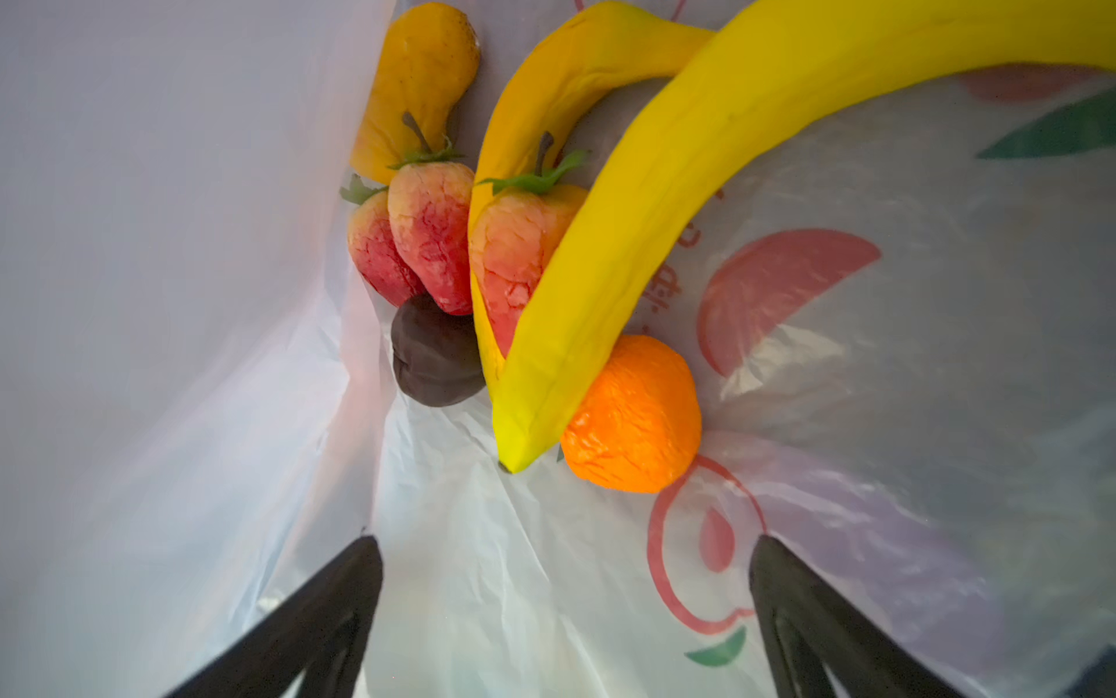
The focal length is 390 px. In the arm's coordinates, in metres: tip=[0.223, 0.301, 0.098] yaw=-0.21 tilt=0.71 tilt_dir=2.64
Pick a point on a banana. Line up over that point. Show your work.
Banana: at (664, 212)
Going straight down, the gripper lands at: (661, 464)
Offset right in the picture ≈ -0.002 m
Offset up in the picture ≈ 0.077 m
Picture right, in the arm's axes = (cos(yaw), sin(yaw)) = (cos(-0.21), sin(-0.21)) = (0.978, -0.208)
Picture up, in the arm's axes = (-sin(yaw), cos(yaw)) = (0.208, 0.978)
Move = offset right × picture right + offset up × picture up = -0.002 × (0.978, -0.208) + 0.077 × (0.208, 0.978) = (0.014, 0.076) m
Goal = tip + move = (0.223, 0.301) + (0.014, 0.076) = (0.237, 0.377) m
Distance to move = √(0.014² + 0.076²) = 0.077 m
Lined up already (within 0.02 m)? 0.077 ≥ 0.02, so no
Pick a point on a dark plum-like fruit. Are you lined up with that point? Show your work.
Dark plum-like fruit: at (435, 356)
Going straight down, the gripper lands at: (661, 464)
Offset right in the picture ≈ -0.117 m
Offset up in the picture ≈ 0.014 m
Picture right, in the arm's axes = (cos(yaw), sin(yaw)) = (cos(-0.21), sin(-0.21)) = (0.978, -0.208)
Picture up, in the arm's axes = (-sin(yaw), cos(yaw)) = (0.208, 0.978)
Move = offset right × picture right + offset up × picture up = -0.117 × (0.978, -0.208) + 0.014 × (0.208, 0.978) = (-0.112, 0.038) m
Goal = tip + move = (0.223, 0.301) + (-0.112, 0.038) = (0.111, 0.339) m
Distance to move = √((-0.112)² + 0.038²) = 0.118 m
Lined up (within 0.02 m)? 0.118 ≥ 0.02, so no
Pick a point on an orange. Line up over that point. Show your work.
Orange: at (633, 416)
Going straight down, the gripper lands at: (661, 464)
Offset right in the picture ≈ -0.010 m
Offset up in the picture ≈ 0.015 m
Picture right, in the arm's axes = (cos(yaw), sin(yaw)) = (cos(-0.21), sin(-0.21)) = (0.978, -0.208)
Picture up, in the arm's axes = (-sin(yaw), cos(yaw)) = (0.208, 0.978)
Move = offset right × picture right + offset up × picture up = -0.010 × (0.978, -0.208) + 0.015 × (0.208, 0.978) = (-0.007, 0.017) m
Goal = tip + move = (0.223, 0.301) + (-0.007, 0.017) = (0.216, 0.318) m
Distance to move = √((-0.007)² + 0.017²) = 0.018 m
Lined up already (within 0.02 m)? 0.018 < 0.02, so yes
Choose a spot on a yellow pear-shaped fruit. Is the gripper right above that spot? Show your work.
Yellow pear-shaped fruit: at (416, 79)
Going straight down, the gripper lands at: (661, 464)
Offset right in the picture ≈ -0.129 m
Offset up in the picture ≈ 0.132 m
Picture right, in the arm's axes = (cos(yaw), sin(yaw)) = (cos(-0.21), sin(-0.21)) = (0.978, -0.208)
Picture up, in the arm's axes = (-sin(yaw), cos(yaw)) = (0.208, 0.978)
Move = offset right × picture right + offset up × picture up = -0.129 × (0.978, -0.208) + 0.132 × (0.208, 0.978) = (-0.099, 0.156) m
Goal = tip + move = (0.223, 0.301) + (-0.099, 0.156) = (0.124, 0.457) m
Distance to move = √((-0.099)² + 0.156²) = 0.185 m
Lined up (within 0.02 m)? 0.185 ≥ 0.02, so no
